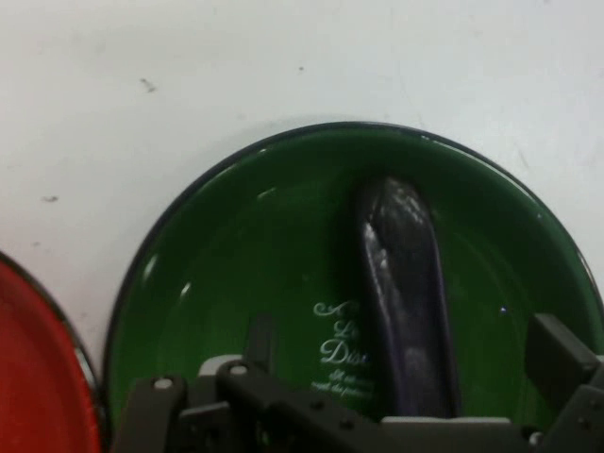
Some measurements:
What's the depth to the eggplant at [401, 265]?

25.8cm

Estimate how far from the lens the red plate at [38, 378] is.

26.8cm

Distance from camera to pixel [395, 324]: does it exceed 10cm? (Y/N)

Y

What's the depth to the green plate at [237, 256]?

28.6cm

